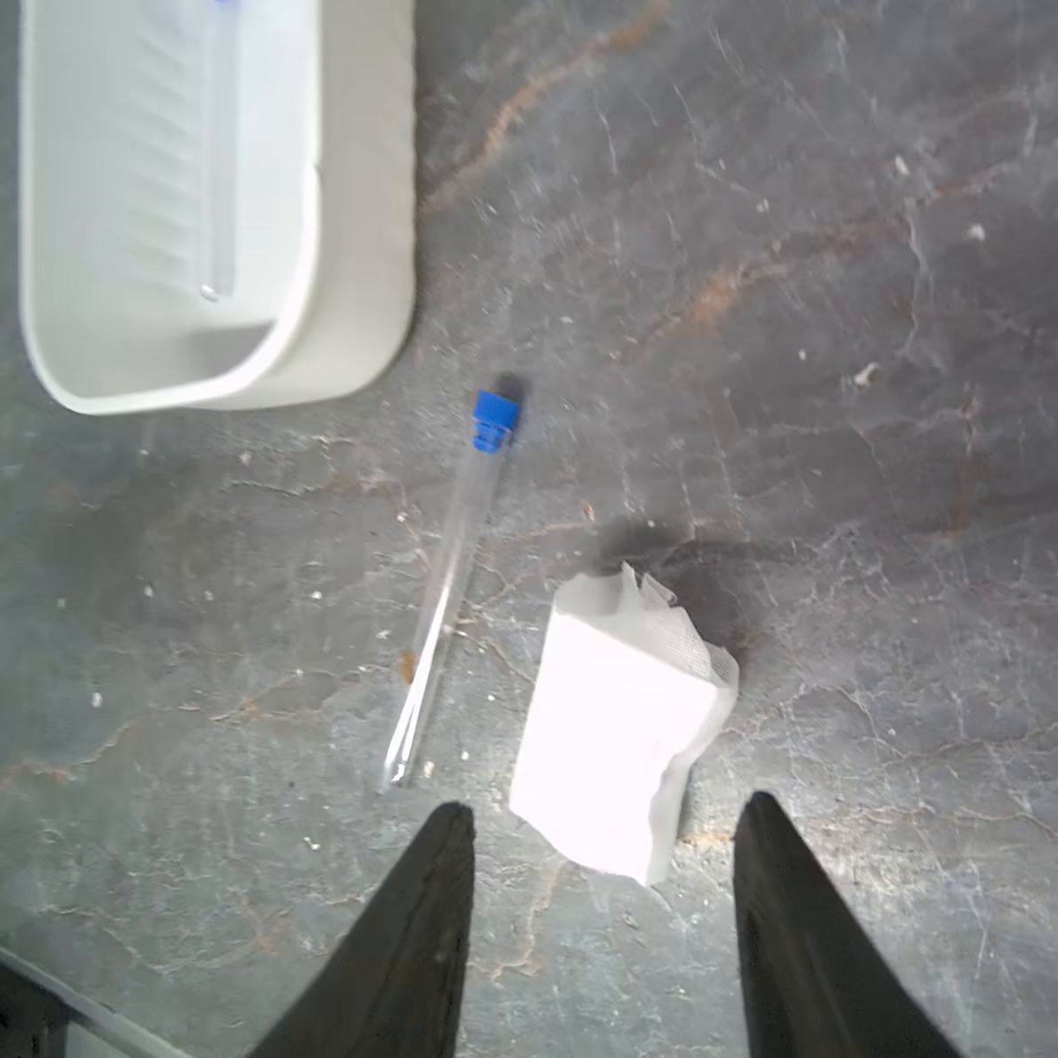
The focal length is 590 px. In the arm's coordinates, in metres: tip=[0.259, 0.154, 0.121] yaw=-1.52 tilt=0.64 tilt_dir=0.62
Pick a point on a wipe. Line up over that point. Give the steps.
Wipe: pixel (636, 689)
Spot straight below the gripper: (701, 724)
Offset right in the image: about -0.019 m
Offset up in the image: about 0.008 m
Image right, in the arm's axes = (cos(yaw), sin(yaw)) = (cos(-1.52), sin(-1.52)) = (0.051, -0.999)
Image up, in the arm's axes = (-sin(yaw), cos(yaw)) = (0.999, 0.051)
Move = offset right * image right + offset up * image up = -0.019 * (0.051, -0.999) + 0.008 * (0.999, 0.051) = (0.007, 0.019) m
New position = tip + move = (0.259, 0.154) + (0.007, 0.019) = (0.266, 0.173) m
Length of the move = sqrt(0.007^2 + 0.019^2) = 0.02025 m
Lined up before moving (within 0.02 m)? 0.02025 >= 0.02, so no
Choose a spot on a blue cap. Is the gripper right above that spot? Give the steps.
Blue cap: pixel (495, 409)
Spot straight below the gripper: (701, 724)
Offset right in the image: about -0.082 m
Offset up in the image: about 0.094 m
Image right, in the arm's axes = (cos(yaw), sin(yaw)) = (cos(-1.52), sin(-1.52)) = (0.051, -0.999)
Image up, in the arm's axes = (-sin(yaw), cos(yaw)) = (0.999, 0.051)
Move = offset right * image right + offset up * image up = -0.082 * (0.051, -0.999) + 0.094 * (0.999, 0.051) = (0.090, 0.087) m
New position = tip + move = (0.259, 0.154) + (0.090, 0.087) = (0.349, 0.241) m
Length of the move = sqrt(0.090^2 + 0.087^2) = 0.125 m
Lined up (within 0.02 m)? 0.125 >= 0.02, so no
